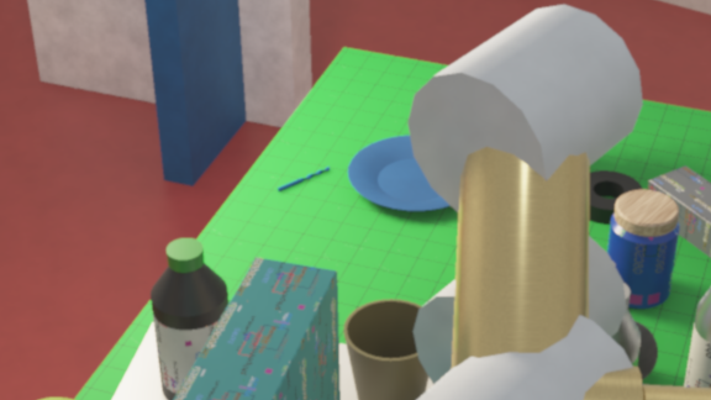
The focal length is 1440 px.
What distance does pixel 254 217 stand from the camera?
1481mm

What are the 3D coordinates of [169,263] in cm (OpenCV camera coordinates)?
(-15.1, 5.2, 118.6)

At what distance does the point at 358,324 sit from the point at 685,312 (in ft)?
1.08

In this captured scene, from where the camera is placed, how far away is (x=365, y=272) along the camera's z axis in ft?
4.61

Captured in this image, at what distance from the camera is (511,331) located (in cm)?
84.4

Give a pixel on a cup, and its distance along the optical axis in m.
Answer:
(385, 377), 1.186 m

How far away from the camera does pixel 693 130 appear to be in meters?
1.61

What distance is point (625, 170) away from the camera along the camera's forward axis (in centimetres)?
154.4

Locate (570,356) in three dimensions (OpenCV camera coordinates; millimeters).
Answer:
(126, 91, 838)

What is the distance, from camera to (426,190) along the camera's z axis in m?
1.51

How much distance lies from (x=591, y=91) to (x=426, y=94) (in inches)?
4.15

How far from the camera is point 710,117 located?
1631mm

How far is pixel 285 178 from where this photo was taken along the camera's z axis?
153.9 cm
